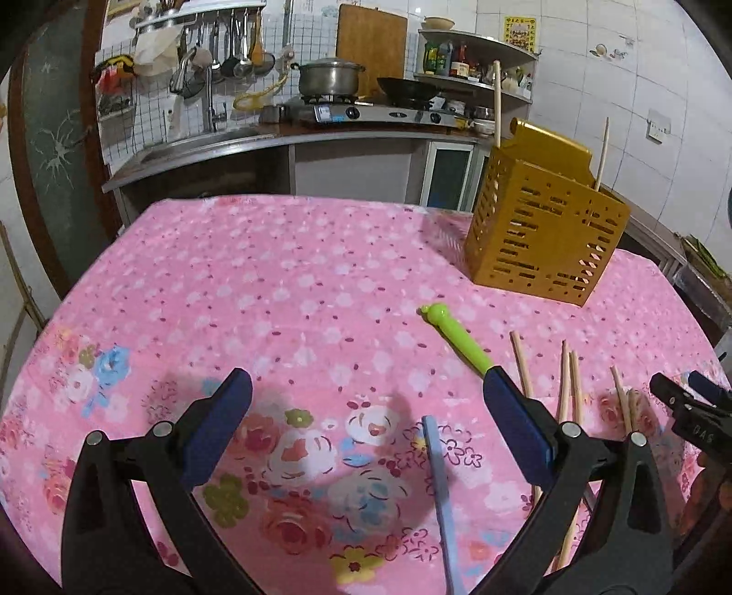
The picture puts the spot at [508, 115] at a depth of 143 cm.
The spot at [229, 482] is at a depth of 11 cm.
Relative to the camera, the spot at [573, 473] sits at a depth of 4 cm.
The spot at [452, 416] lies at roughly 16 cm from the camera.
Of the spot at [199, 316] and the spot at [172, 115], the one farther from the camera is the spot at [172, 115].
